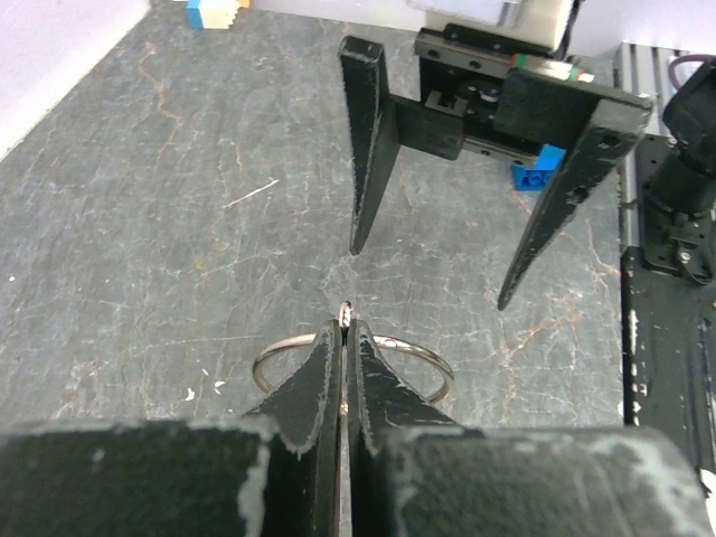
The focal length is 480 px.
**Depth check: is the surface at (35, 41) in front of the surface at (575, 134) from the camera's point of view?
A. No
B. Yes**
A

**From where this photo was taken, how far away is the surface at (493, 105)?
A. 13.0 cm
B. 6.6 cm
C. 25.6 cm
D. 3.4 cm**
C

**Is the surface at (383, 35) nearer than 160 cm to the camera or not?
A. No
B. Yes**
B

